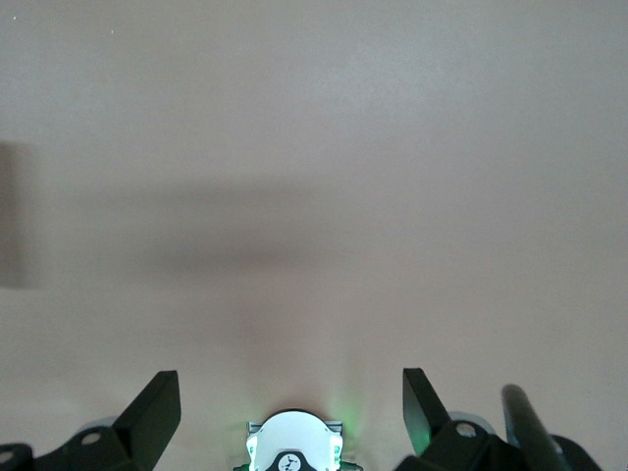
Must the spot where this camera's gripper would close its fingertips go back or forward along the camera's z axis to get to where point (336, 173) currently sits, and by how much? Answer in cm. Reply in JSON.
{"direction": "forward", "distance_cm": 44.6}

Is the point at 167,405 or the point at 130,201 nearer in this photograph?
the point at 167,405

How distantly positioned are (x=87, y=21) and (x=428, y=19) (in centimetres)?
49.6

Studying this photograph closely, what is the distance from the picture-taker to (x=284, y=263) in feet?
2.15

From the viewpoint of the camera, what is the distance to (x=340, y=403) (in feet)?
2.41

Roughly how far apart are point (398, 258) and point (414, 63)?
0.31 meters

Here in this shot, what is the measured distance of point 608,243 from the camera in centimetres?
63.8

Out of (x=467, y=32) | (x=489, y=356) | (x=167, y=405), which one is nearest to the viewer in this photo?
(x=167, y=405)

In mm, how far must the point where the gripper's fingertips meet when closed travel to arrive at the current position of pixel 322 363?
575

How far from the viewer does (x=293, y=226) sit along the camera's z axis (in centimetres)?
63.5

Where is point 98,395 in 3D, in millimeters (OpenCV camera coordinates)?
(-427, 312, 737)

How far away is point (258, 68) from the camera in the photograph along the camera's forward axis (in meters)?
0.57

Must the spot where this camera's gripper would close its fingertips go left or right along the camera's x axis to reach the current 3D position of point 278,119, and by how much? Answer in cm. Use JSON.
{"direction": "left", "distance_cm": 4.8}

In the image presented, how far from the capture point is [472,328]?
686mm

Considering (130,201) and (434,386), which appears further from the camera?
(434,386)

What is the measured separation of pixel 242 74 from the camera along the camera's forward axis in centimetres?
56.8

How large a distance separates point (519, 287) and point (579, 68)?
1.175 feet

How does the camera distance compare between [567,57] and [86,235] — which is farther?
[86,235]

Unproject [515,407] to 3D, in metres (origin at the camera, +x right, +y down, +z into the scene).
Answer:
(0.080, 0.068, 0.150)

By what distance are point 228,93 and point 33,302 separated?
0.52 m

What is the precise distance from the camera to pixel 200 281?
66.5 cm

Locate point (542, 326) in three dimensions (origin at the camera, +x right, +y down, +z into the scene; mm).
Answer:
(409, 162, 683)

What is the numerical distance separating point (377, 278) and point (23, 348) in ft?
2.21

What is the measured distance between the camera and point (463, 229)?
634 millimetres

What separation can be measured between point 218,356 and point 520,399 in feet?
2.06

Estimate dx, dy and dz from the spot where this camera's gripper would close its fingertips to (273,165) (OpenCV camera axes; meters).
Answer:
(-0.058, -0.174, 0.443)

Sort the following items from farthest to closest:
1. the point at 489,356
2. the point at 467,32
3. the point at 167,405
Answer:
the point at 489,356, the point at 467,32, the point at 167,405
